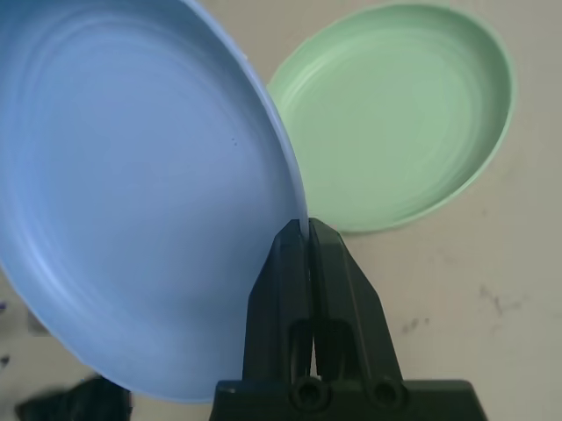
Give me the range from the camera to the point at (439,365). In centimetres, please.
about 21.1 centimetres

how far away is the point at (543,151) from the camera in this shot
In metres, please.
about 0.222 metres

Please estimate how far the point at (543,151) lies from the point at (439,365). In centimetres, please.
about 15.3 centimetres

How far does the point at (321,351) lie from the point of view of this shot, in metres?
about 0.087 metres

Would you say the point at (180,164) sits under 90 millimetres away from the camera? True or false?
false

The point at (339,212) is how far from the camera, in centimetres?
about 26.5 centimetres

